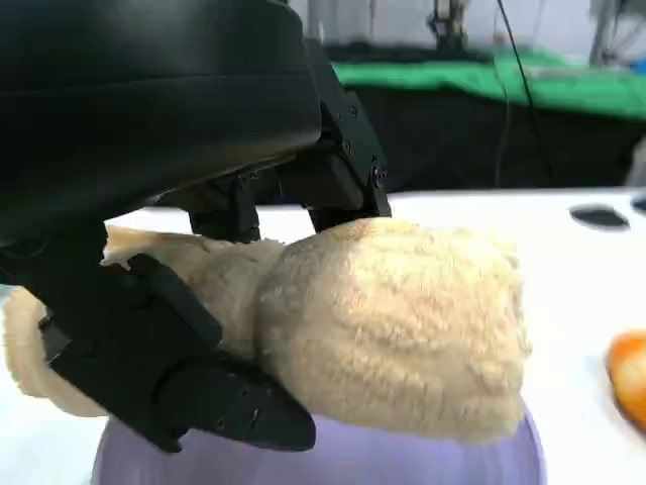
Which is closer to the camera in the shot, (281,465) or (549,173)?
(281,465)

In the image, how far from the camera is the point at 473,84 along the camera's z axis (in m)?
0.562

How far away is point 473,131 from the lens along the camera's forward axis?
0.579 meters

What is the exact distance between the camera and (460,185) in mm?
610

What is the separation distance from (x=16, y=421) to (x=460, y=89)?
0.597m

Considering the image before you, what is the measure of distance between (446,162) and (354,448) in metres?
0.501

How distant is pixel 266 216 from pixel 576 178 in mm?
451

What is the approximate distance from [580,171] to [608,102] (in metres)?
0.094

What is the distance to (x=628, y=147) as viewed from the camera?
53.0cm

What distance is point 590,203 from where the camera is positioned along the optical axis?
36.5 centimetres

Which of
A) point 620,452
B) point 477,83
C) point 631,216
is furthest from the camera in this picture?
point 477,83

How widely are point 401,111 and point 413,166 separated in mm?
84

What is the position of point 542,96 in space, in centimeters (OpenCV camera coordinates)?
(29.2, -20.2, 53.8)

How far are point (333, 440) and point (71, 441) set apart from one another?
0.134 m

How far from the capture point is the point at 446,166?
60.6cm

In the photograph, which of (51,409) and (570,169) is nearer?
(51,409)

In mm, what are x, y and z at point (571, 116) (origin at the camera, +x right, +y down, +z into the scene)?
(332, -174, 537)

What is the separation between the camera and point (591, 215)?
34.5 cm

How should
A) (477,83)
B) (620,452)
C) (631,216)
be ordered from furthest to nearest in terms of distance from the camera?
(477,83), (631,216), (620,452)

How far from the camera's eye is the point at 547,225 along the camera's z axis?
33.8 centimetres

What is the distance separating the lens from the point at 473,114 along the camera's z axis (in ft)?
1.873

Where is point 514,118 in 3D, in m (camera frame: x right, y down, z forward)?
(0.263, -0.178, 0.559)

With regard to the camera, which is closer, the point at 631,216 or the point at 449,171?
the point at 631,216
